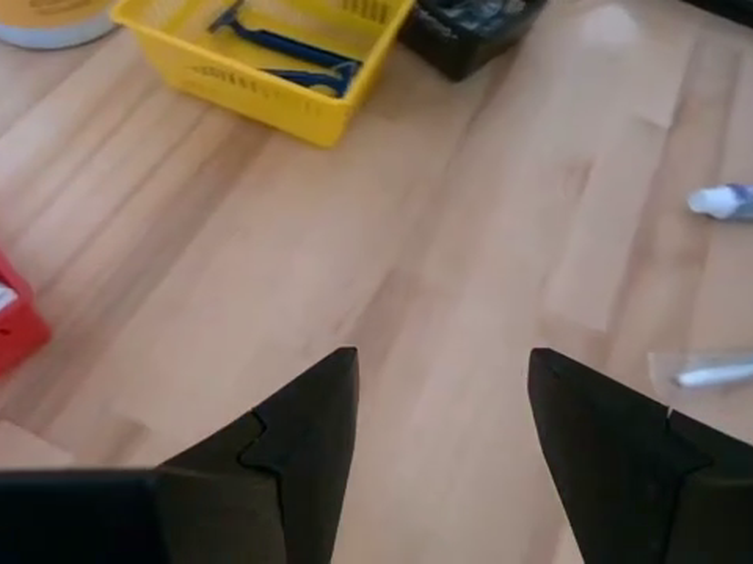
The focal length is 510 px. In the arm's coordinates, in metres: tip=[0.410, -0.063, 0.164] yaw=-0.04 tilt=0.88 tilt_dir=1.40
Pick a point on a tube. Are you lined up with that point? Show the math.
Tube: pixel (752, 199)
Going straight down, the gripper lands at: (371, 487)
Error right in the image ≈ 0.248 m
Error up in the image ≈ 0.181 m
Image right, in the arm's axes = (cos(yaw), sin(yaw)) = (cos(-0.04), sin(-0.04)) = (0.999, -0.040)
Image up, in the arm's axes = (-sin(yaw), cos(yaw)) = (0.040, 0.999)
Move = error right × image right + error up × image up = 0.248 × (0.999, -0.040) + 0.181 × (0.040, 0.999) = (0.255, 0.171) m
New position = tip + move = (0.410, -0.063) + (0.255, 0.171) = (0.665, 0.108) m
Distance to move = √(0.255² + 0.171²) = 0.307 m
Lined up (within 0.02 m)? 0.307 ≥ 0.02, so no
